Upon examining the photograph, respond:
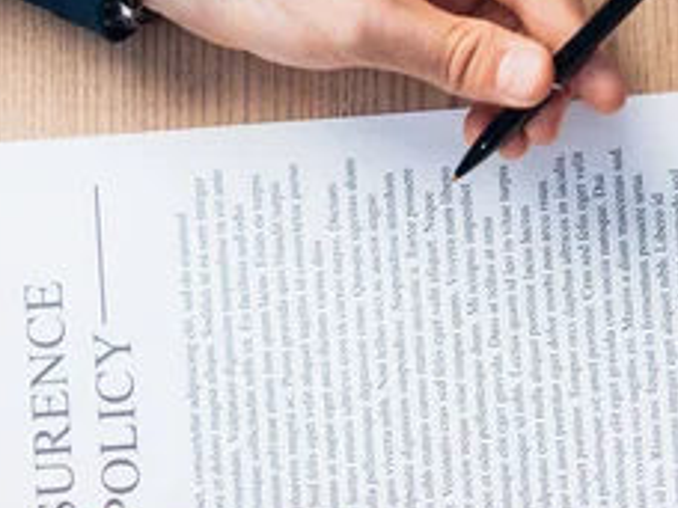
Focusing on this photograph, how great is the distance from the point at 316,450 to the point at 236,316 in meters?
0.08

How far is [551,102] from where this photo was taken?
715 millimetres

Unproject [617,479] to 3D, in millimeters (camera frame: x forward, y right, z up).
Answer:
(736, 139, -113)

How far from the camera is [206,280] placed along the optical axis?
76 cm

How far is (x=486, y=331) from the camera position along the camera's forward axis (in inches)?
29.5

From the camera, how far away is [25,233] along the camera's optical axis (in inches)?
30.3

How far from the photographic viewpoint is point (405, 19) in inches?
27.0

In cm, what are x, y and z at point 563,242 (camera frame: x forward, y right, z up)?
(75, 11, 1)

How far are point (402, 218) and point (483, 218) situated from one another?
41 mm

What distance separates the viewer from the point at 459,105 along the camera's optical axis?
76cm

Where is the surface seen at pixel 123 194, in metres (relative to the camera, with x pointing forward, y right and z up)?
(0.77, -0.11, 0.03)

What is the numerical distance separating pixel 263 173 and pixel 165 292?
0.26 feet

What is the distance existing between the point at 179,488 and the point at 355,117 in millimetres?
208

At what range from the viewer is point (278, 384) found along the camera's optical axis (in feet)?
2.48

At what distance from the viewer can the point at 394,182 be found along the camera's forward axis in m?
0.76

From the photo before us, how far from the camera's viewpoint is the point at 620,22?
70cm

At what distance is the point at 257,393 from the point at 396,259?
0.32 ft

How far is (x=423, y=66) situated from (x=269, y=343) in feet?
0.53
